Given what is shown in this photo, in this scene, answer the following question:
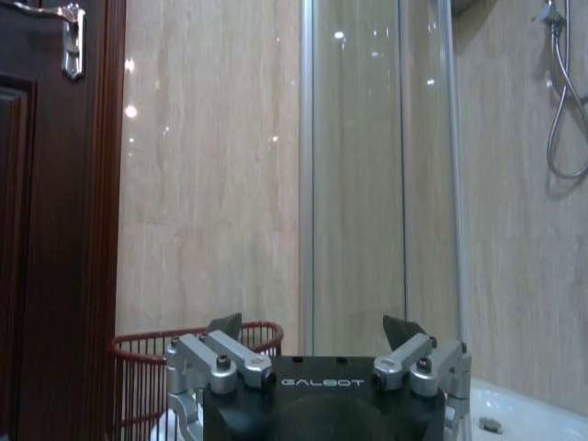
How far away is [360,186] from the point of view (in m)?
0.749

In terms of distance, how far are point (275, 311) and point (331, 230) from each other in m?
0.243

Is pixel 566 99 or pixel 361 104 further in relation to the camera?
pixel 566 99

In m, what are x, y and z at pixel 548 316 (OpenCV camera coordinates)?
(0.882, 0.254, 1.063)

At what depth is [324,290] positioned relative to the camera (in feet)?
2.813

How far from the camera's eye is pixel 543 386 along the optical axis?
1.061m

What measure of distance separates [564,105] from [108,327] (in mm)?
1504

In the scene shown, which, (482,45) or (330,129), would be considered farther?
(482,45)

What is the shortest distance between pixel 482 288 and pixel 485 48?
30.96 inches

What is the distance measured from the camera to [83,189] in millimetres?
753

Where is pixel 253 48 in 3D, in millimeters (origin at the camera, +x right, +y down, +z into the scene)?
(-141, -390, 895)

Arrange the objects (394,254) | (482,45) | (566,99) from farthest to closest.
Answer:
1. (482,45)
2. (566,99)
3. (394,254)

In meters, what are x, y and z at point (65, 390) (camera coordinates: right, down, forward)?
(-0.569, 0.308, 0.716)

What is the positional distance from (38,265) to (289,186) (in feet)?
2.146

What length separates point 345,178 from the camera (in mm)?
804

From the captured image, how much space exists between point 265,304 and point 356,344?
0.275m

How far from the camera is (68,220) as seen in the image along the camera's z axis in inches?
28.95

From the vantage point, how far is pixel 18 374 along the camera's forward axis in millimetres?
680

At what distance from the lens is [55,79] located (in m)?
0.739

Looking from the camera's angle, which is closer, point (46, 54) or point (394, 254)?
point (394, 254)

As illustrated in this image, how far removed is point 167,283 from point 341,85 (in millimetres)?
611

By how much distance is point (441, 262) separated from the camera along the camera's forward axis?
1.848ft

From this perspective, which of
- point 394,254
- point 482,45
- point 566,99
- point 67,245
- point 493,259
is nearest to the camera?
point 394,254
